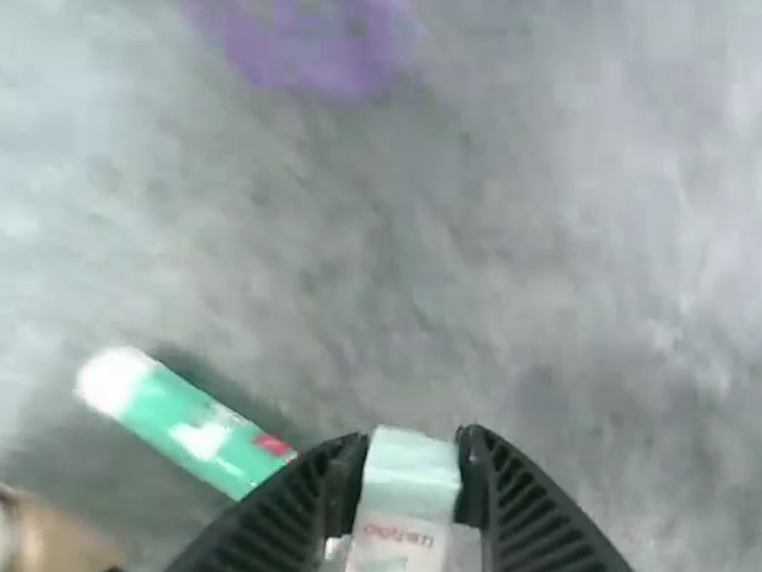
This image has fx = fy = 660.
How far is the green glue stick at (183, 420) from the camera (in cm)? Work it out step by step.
Physical span ≈ 1.9 cm
Edge pixels: (162, 453), (201, 393)
Apparent span = √((201 − 162)² + (453 − 393)²) = 72 px
Depth = focal length × physical span ÷ apparent span = 660 × 1.9 ÷ 72 = 17.4 cm
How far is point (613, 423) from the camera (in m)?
0.173
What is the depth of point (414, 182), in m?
0.182
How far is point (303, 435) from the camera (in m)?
0.187
